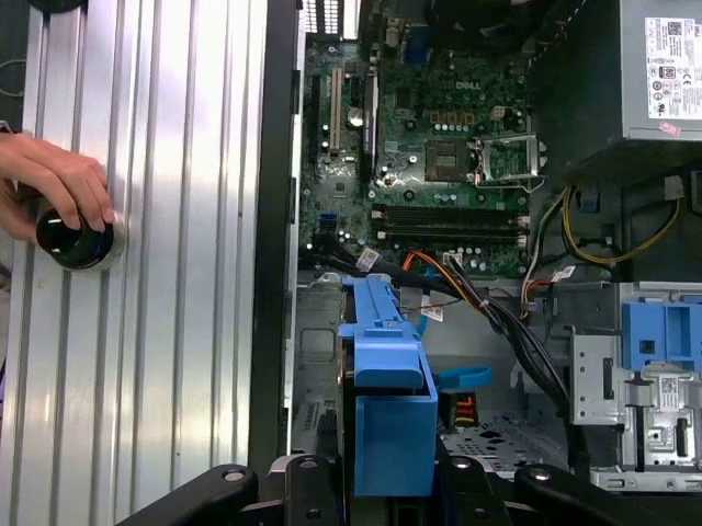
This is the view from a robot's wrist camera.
**What depth does the camera see point (290,44) at? Roughly is fine.**
30 cm.

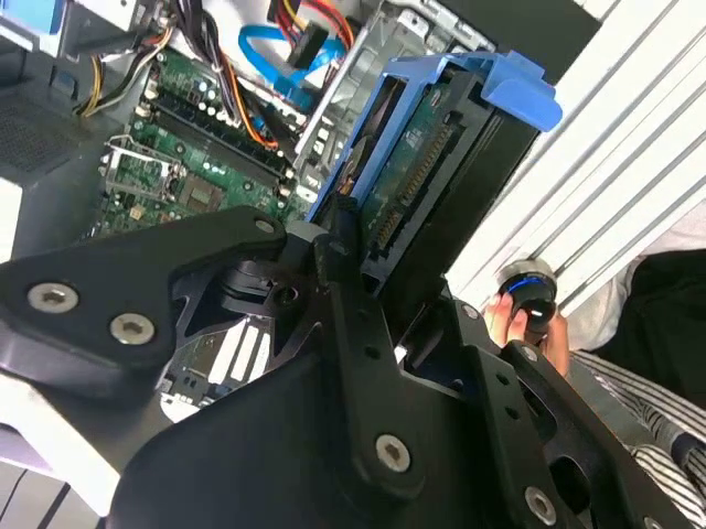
**What depth does the camera see point (472,495) at? Roughly is fine.**
7 cm.

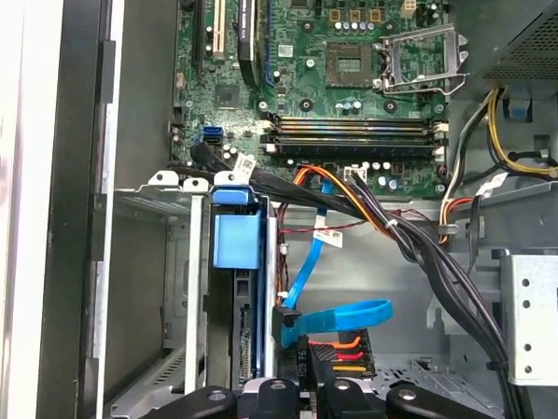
**What depth does the camera see point (160,22) at? Roughly is fine.**
29 cm.

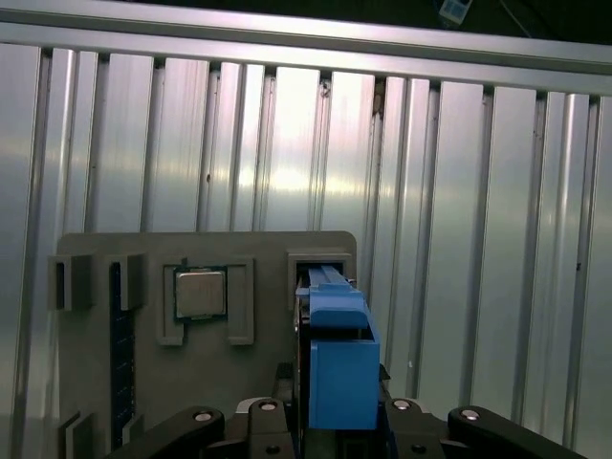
**What depth does the camera see point (496,230) at? Roughly is fine.**
28 cm.

